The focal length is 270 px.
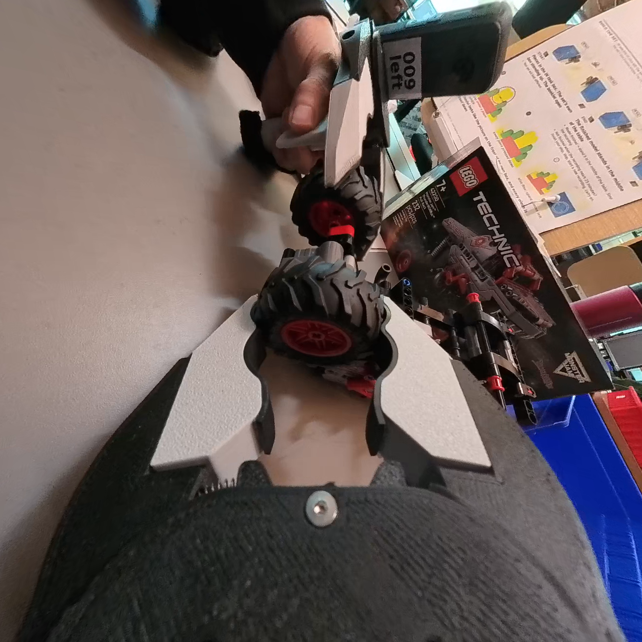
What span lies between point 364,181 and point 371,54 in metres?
0.108

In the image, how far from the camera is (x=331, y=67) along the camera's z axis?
0.174m

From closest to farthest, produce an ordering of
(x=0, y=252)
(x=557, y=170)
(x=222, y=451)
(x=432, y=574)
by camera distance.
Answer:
(x=432, y=574), (x=222, y=451), (x=0, y=252), (x=557, y=170)

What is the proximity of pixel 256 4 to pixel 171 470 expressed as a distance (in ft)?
0.967

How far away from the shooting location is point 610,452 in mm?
396

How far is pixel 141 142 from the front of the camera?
0.573 ft

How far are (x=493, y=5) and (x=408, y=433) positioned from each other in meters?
0.265

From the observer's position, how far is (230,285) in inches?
7.07

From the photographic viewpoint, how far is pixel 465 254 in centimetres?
29.8

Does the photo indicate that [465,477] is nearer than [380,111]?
Yes

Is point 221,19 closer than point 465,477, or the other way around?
point 465,477

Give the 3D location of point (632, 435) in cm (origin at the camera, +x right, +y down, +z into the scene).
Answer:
(133.9, 49.1, 115.7)

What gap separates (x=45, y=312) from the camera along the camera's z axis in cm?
11.3

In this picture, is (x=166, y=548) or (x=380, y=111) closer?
(x=166, y=548)

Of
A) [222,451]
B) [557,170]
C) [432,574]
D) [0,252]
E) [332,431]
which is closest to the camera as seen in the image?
[432,574]

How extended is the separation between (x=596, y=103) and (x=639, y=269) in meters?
1.252

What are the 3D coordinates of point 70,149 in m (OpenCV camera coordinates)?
(-0.134, -0.092, 0.144)

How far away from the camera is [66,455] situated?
102mm

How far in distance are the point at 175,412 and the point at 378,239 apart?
0.339 m

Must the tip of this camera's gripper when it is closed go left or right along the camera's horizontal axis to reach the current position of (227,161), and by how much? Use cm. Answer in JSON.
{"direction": "left", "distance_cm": 7.8}

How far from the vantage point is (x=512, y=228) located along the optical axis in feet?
0.883

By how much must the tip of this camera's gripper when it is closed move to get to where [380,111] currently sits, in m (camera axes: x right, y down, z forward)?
(0.044, -0.140, 0.046)

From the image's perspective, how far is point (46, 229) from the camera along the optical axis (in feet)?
0.408

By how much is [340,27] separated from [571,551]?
954mm

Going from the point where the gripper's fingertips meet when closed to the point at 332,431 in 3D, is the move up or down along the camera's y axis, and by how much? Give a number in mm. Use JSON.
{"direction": "down", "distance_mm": 93}

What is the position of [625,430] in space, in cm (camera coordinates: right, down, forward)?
(132.5, 47.8, 117.2)

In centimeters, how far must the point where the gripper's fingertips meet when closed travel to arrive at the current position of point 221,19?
24.1
